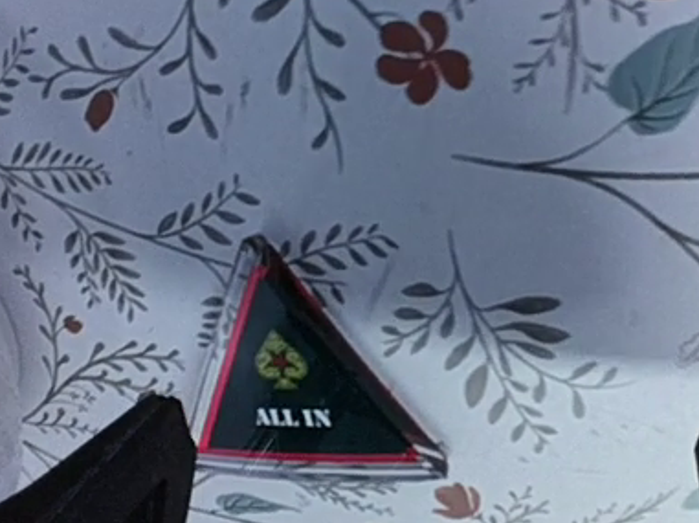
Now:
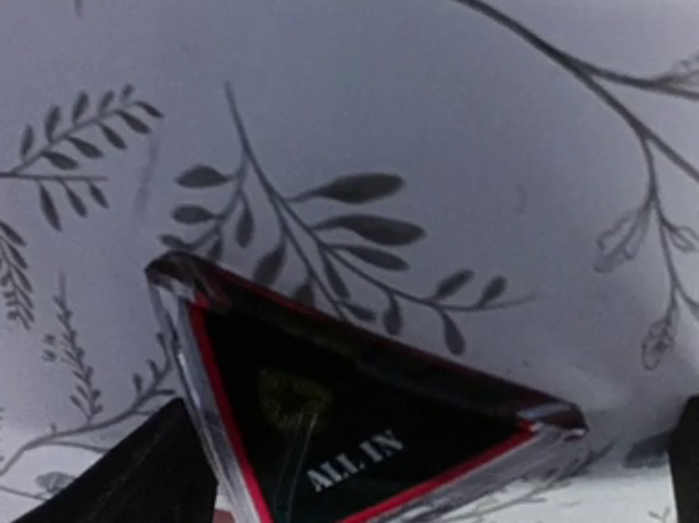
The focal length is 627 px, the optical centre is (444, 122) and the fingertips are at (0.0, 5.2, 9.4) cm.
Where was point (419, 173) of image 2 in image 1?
[570, 298]
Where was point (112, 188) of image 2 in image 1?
[350, 290]
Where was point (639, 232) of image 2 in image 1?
out of view
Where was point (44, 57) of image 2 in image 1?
[307, 196]
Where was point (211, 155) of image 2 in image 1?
[431, 276]
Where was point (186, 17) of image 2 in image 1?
[423, 184]
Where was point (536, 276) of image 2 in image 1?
[637, 368]
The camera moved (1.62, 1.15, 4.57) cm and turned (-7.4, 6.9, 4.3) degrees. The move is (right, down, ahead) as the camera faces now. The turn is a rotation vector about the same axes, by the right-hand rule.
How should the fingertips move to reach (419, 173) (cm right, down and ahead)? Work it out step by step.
Same point in image 1: (570, 298)
Lens distortion: too large to triangulate
Depth by eye ≈ 8.4 cm
Right of the camera = (x − centre x) × depth ÷ focal length = (419 − 444) × 8.4 ÷ 627 = -0.3 cm
Down from the camera = (y − centre y) × depth ÷ focal length = (173 − 122) × 8.4 ÷ 627 = 0.7 cm
From the fingertips = (right, down, depth) − fingertips = (-0.3, 0.7, 8.4) − (0.0, 5.2, 9.4) = (-0.3, -4.5, -1.0) cm
Between the fingers? no
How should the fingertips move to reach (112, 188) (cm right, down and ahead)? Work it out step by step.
Same point in image 1: (350, 290)
Lens distortion: too large to triangulate
Depth by eye ≈ 8.5 cm
Right of the camera ≈ -5.0 cm
Down from the camera ≈ 1.0 cm
From the fingertips = (right, down, depth) − fingertips = (-5.0, 1.0, 8.5) − (0.0, 5.2, 9.4) = (-5.0, -4.2, -0.9) cm
Between the fingers? no
